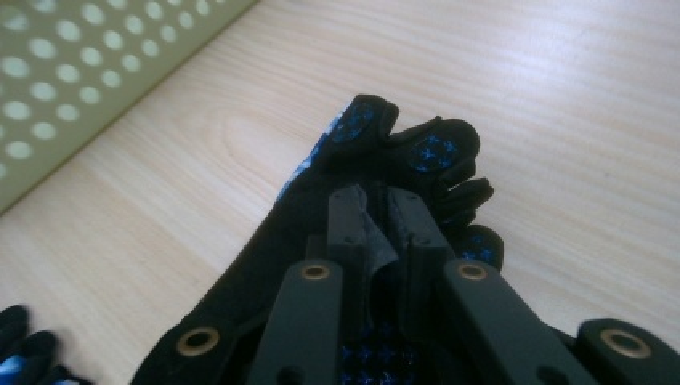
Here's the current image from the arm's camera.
<question>Can you tell how far the spot at pixel (284, 60) is from the camera? Use millimeters. Format: JSON</question>
<answer>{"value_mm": 223}</answer>
<question>Quick check: how far is the spot at pixel (611, 270) from the spot at pixel (571, 137)? Use millimeters. Format: JSON</question>
<answer>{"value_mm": 65}</answer>
<question>Give me the range from the camera to the spot at pixel (571, 137). Use millimeters. Format: JSON</question>
<answer>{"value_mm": 165}</answer>
<question>What's the camera depth reading for the spot at pixel (259, 89)? Use millimeters. Format: JSON</question>
<answer>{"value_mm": 212}</answer>
